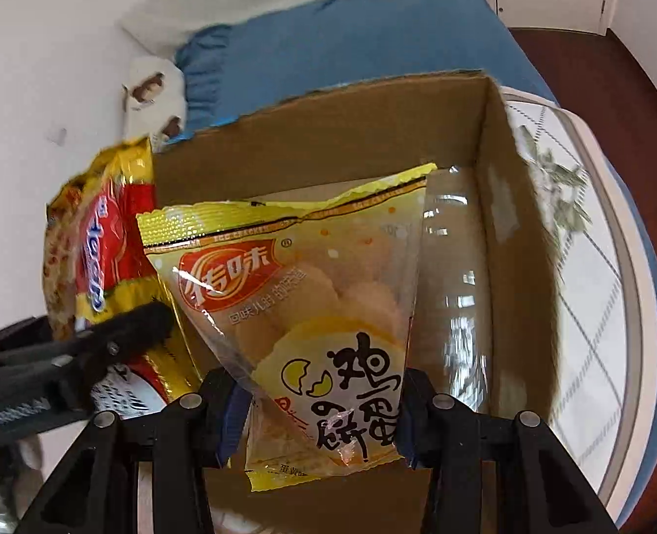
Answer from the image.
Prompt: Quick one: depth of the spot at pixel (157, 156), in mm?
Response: about 219 mm

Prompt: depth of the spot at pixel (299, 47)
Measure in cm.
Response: about 85.9 cm

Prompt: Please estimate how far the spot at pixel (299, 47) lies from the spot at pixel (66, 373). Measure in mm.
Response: about 1130 mm

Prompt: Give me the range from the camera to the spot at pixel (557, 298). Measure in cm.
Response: about 10.2 cm

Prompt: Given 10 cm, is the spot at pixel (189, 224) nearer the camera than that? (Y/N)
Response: Y

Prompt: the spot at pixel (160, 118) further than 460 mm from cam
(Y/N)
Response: Y

